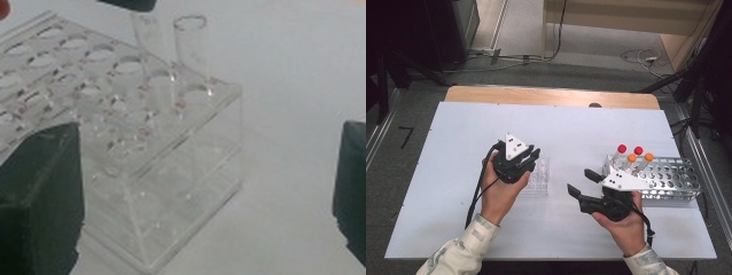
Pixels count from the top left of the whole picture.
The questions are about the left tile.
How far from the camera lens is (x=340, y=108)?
1.036ft

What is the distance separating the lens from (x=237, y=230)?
0.24 meters

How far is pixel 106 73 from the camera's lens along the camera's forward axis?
0.25 m

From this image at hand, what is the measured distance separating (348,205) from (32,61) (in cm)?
22.0

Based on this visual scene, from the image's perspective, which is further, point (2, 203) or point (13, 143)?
point (13, 143)

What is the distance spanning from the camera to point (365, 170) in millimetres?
91

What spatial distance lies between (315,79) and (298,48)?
46 millimetres

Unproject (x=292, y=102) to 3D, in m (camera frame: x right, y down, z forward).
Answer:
(0.078, -0.025, 0.324)

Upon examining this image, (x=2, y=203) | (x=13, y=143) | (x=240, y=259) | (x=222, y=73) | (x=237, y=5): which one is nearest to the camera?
(x=2, y=203)

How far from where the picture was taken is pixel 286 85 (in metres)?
0.34

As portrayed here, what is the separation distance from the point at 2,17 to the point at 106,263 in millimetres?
132

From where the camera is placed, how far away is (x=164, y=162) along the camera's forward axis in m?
0.21

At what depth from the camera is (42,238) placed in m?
0.07

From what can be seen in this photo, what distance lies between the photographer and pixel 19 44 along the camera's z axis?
0.28 meters

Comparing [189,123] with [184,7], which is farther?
[184,7]

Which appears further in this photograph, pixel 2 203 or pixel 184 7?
pixel 184 7

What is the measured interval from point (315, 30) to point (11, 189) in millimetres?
371

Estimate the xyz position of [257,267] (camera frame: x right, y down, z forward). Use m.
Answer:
(0.038, 0.066, 0.225)

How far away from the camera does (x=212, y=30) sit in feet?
1.36

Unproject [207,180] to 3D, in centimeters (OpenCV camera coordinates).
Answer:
(1.3, 2.3, 24.0)

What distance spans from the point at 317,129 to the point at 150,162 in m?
0.15

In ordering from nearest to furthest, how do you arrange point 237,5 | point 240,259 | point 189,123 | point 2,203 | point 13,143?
1. point 2,203
2. point 189,123
3. point 240,259
4. point 13,143
5. point 237,5

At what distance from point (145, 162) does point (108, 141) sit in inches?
1.00
